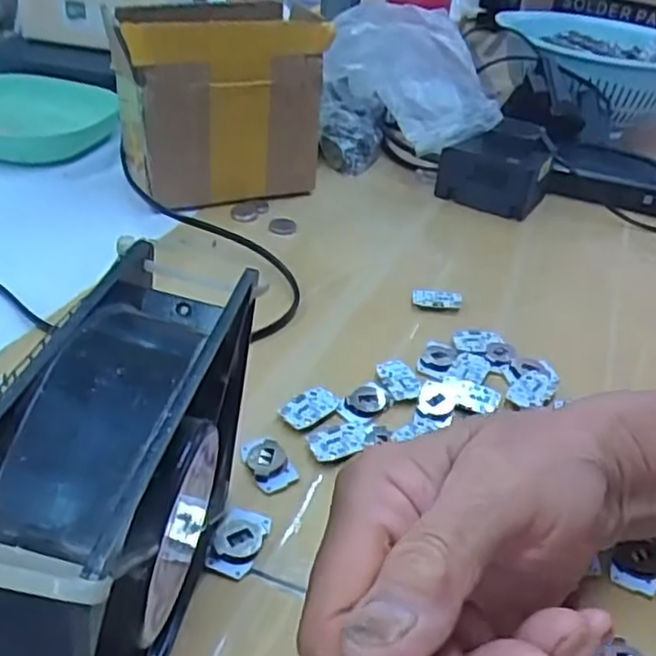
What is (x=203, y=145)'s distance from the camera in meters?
0.48

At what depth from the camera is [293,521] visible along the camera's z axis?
0.924 feet

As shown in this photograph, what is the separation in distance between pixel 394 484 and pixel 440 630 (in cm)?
4.2

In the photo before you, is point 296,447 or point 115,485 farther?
point 296,447

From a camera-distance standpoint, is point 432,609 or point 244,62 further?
point 244,62

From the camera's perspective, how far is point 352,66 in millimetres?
550

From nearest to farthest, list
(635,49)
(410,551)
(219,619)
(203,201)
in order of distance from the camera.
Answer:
1. (410,551)
2. (219,619)
3. (203,201)
4. (635,49)

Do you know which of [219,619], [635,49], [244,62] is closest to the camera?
[219,619]

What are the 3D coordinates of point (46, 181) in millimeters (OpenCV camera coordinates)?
(-206, -107, 513)

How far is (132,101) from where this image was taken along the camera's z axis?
1.486 feet

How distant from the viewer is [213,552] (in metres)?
0.26

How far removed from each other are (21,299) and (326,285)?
17.2 centimetres

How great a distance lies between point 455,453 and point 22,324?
267mm

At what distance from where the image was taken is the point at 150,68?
1.408ft

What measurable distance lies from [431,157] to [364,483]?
1.368 feet

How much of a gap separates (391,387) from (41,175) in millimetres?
326

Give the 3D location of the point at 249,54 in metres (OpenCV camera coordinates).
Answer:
(-0.050, -0.175, 0.446)

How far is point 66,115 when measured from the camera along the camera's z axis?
0.58m

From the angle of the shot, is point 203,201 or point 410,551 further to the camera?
point 203,201

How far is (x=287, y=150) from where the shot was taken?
508 millimetres

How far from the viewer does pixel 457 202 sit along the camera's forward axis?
55.4 cm

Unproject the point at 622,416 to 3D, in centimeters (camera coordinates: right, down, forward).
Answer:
(10.5, 3.1, 24.3)

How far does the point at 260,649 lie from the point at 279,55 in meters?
0.36
